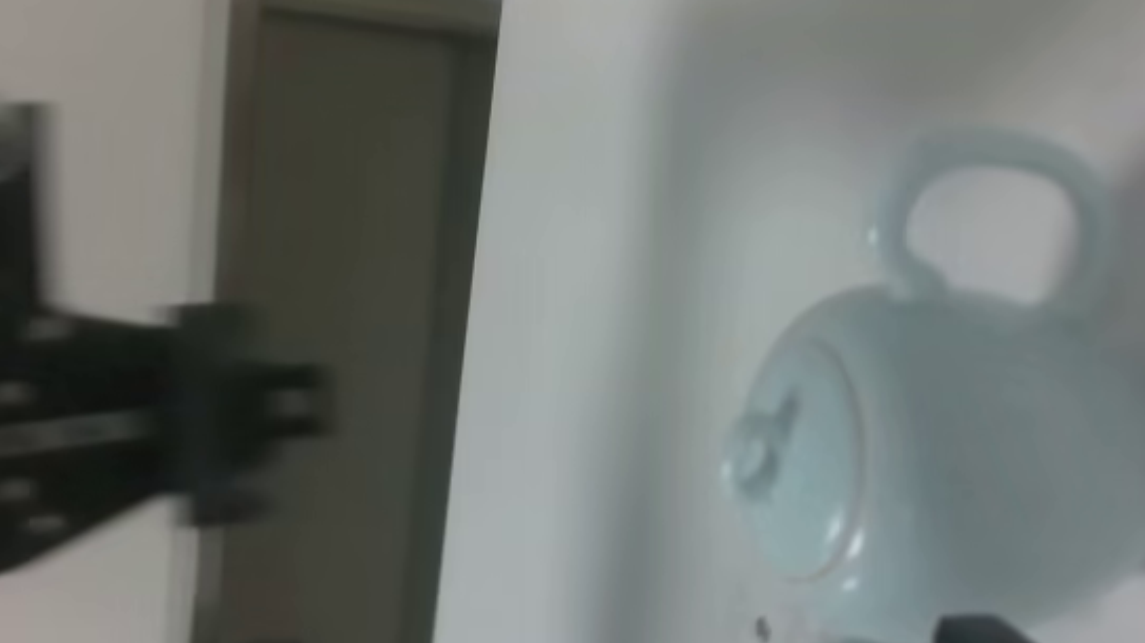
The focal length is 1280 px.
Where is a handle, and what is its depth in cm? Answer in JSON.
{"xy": [1072, 180], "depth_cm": 28.5}
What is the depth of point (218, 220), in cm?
93.6
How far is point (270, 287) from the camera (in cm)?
101.3
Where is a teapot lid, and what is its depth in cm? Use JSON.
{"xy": [796, 447], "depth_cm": 23.4}
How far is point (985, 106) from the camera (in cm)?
32.6
